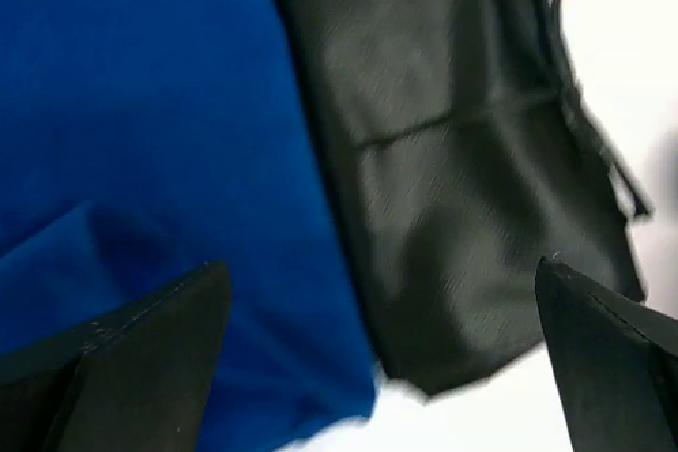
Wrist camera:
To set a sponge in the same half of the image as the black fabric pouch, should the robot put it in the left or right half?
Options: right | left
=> right
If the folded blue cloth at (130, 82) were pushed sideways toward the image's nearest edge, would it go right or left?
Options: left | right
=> left
